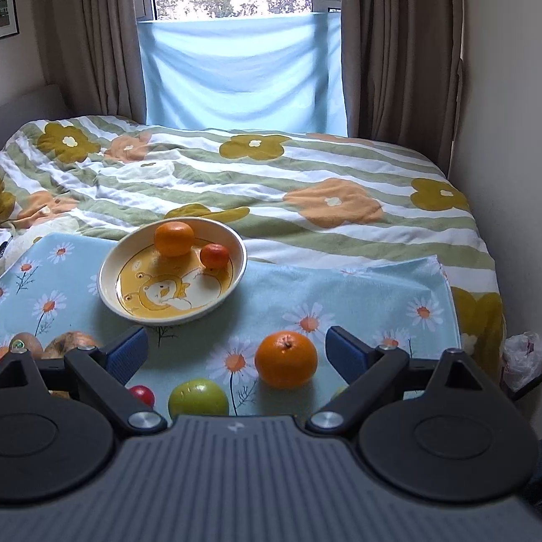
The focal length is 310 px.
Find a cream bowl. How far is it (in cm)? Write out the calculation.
Location: (109, 287)
Opposite edges: (97, 286), (247, 257)
Size in pixels = √((247 − 97)² + (286 − 257)²) = 153 px
Real size ≈ 19.9 cm
Distance from the camera = focal length × real size ÷ size in pixels = 310 × 19.9 ÷ 153 = 40.3 cm
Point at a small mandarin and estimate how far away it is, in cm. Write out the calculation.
Location: (214, 255)
Opposite edges: (199, 256), (229, 256)
Size in pixels = 229 − 199 = 30 px
Real size ≈ 4.0 cm
Distance from the camera = focal length × real size ÷ size in pixels = 310 × 4.0 ÷ 30 = 41.3 cm
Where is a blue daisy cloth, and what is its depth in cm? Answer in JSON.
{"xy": [355, 292], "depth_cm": 38.0}
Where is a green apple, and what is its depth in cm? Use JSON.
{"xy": [197, 396], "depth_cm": 24.4}
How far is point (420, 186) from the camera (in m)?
0.908
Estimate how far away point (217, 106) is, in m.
1.569
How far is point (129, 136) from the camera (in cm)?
139.0
